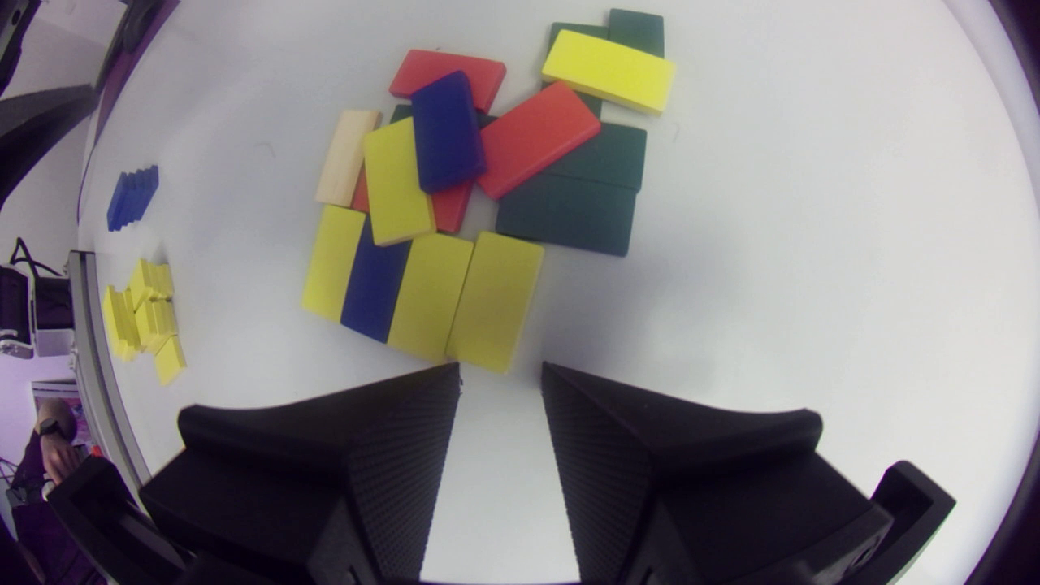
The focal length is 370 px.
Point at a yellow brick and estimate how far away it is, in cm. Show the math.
Location: (496, 301)
Edges: (476, 365), (512, 238)
Size in the image = sqrt((512 - 476)^2 + (365 - 238)^2) = 132 px
Physical size ≈ 4.1 cm
Distance = focal length * physical size / size in the image = 370 * 4.1 / 132 = 11.5 cm
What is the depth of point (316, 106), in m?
0.142
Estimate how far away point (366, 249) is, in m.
0.125
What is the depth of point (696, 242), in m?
0.108
